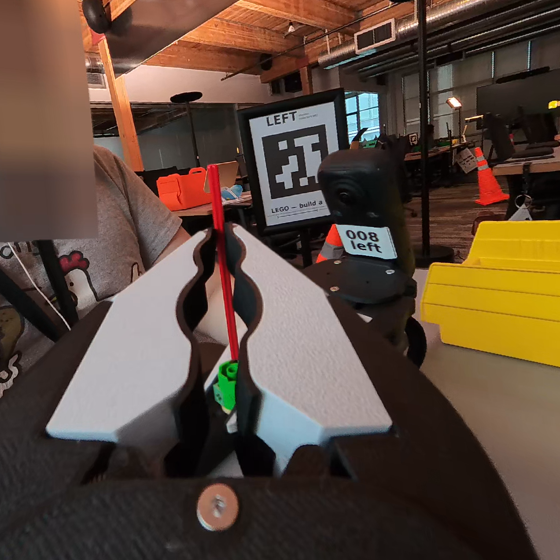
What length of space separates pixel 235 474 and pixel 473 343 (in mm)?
294

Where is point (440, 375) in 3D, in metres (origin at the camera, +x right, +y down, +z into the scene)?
(0.156, 0.095, 0.397)

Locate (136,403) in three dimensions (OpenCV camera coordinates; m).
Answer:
(-0.028, 0.024, 0.066)

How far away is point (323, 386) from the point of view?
0.247 ft

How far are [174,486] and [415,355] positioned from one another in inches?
10.12

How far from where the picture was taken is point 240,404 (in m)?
0.079

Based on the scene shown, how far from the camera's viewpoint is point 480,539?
0.057 metres

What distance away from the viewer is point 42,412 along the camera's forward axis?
0.062 metres

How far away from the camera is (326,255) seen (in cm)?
138.0

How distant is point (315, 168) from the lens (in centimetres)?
87.0

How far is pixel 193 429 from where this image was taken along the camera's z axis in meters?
0.297

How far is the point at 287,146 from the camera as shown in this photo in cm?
84.6

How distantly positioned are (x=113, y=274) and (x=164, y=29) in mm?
4899

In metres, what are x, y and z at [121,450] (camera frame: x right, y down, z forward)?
(-0.028, 0.029, 0.059)

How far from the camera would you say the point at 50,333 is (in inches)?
12.32

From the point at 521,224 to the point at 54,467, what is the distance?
61.1 cm
